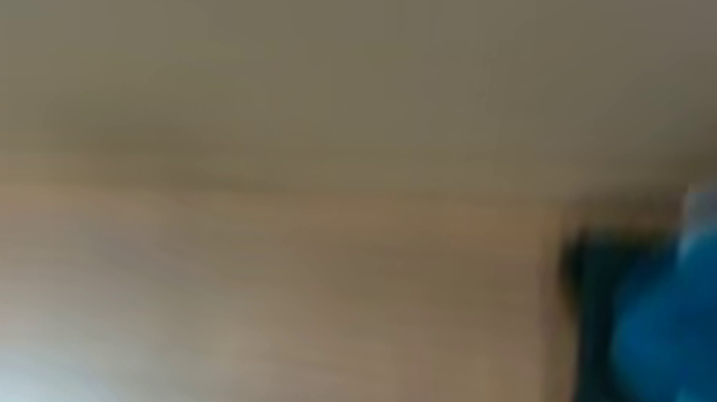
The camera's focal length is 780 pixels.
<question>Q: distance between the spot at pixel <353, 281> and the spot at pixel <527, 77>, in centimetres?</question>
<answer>19.9 cm</answer>
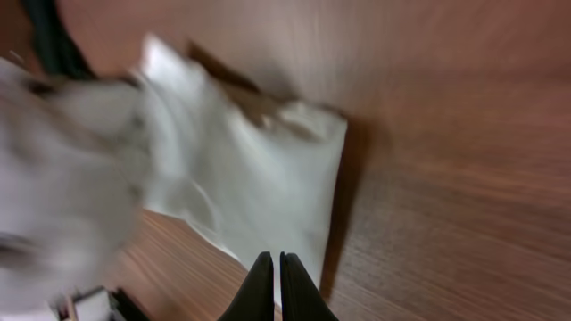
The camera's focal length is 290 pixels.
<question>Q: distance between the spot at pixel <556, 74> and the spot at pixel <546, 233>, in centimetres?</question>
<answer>6.7 cm</answer>
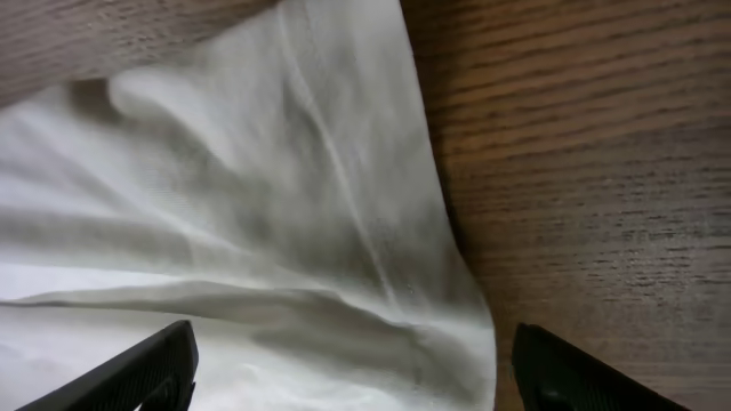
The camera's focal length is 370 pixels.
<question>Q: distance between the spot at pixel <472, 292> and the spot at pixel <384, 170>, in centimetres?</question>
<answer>4.7 cm</answer>
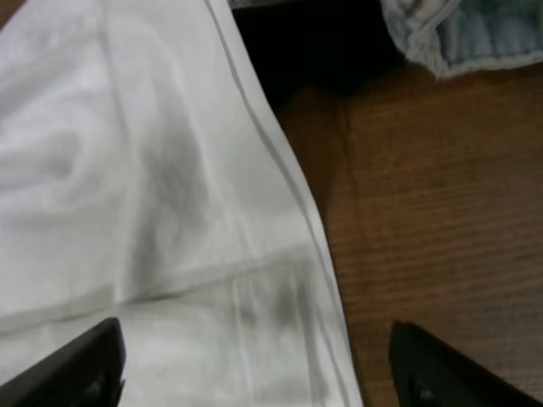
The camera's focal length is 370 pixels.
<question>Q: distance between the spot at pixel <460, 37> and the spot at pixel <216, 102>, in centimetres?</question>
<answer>7.4 cm</answer>
